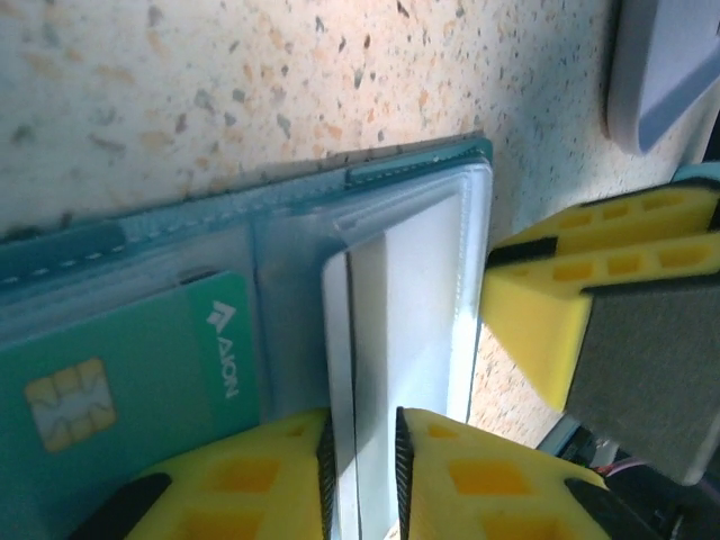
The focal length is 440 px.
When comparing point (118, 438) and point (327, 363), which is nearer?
point (118, 438)

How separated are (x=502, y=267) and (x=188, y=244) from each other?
92mm

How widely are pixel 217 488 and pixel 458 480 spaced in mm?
35

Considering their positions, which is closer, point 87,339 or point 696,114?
point 87,339

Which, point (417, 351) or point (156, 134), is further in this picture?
point (417, 351)

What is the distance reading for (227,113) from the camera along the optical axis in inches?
2.70

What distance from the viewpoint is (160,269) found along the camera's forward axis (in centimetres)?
6.3

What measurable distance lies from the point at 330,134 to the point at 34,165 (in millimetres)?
48

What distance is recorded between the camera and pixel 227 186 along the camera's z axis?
72mm

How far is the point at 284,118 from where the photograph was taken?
0.250 feet

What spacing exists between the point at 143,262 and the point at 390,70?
0.204 feet

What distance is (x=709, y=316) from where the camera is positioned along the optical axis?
0.089m

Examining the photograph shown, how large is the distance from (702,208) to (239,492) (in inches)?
5.19

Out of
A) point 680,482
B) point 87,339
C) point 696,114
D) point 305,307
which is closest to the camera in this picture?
point 87,339

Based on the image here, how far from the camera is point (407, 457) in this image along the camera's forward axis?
0.240ft

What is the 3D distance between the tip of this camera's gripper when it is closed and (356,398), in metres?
0.009

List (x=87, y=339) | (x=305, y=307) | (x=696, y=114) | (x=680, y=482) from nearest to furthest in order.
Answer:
(x=87, y=339)
(x=305, y=307)
(x=680, y=482)
(x=696, y=114)

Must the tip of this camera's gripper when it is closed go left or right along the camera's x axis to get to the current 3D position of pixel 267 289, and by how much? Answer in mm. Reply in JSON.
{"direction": "left", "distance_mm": 18}

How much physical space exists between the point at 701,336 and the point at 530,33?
93 mm

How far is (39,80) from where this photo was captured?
5.1 centimetres

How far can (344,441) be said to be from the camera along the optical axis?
3.95 inches

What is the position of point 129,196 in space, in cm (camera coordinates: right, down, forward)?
(-3.3, -1.0, 6.2)

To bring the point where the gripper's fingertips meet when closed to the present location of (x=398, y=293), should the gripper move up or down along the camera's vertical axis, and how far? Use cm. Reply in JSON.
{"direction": "up", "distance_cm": 2.9}

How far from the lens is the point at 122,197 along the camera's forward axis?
0.201 feet

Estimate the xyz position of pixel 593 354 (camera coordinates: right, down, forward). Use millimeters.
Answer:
(55, 20, 103)

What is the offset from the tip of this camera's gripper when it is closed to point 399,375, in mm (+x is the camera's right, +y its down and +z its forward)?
(9, -7, 21)

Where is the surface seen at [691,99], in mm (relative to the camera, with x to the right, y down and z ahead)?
(188, -96, 246)
